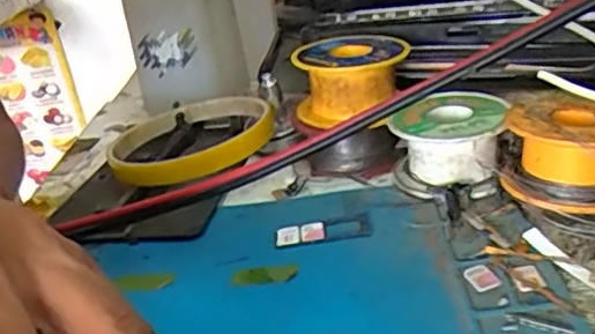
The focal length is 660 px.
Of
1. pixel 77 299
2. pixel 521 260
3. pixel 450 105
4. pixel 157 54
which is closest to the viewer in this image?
pixel 77 299

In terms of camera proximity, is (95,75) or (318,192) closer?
(318,192)

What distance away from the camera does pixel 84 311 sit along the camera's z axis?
0.153m

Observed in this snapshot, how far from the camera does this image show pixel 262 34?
459 mm

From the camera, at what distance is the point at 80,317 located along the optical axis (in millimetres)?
153

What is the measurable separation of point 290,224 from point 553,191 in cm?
10.5

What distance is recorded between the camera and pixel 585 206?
0.243m

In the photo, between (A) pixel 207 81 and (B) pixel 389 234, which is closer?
(B) pixel 389 234

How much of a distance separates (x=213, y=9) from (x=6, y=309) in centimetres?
27.4

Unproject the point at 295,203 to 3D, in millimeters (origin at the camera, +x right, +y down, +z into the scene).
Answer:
(-1, 16, 292)

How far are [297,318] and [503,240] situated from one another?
0.267 ft

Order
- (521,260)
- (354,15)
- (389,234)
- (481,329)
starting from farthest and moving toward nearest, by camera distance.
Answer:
1. (354,15)
2. (389,234)
3. (521,260)
4. (481,329)

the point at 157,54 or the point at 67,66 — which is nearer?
the point at 157,54

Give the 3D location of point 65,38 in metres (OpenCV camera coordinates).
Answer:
(-0.495, -0.274, 1.436)

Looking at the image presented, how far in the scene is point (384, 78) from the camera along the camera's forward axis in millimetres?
299

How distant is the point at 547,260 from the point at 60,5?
136.4 cm

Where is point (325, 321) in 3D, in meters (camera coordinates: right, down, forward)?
(0.009, 0.051, 0.219)

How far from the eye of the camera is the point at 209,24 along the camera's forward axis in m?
0.391

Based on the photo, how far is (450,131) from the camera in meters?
0.270

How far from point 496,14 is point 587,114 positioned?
8.2cm

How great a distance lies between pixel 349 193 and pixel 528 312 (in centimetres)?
10.7

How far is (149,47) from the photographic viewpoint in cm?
39.2

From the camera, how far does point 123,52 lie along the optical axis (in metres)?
1.412
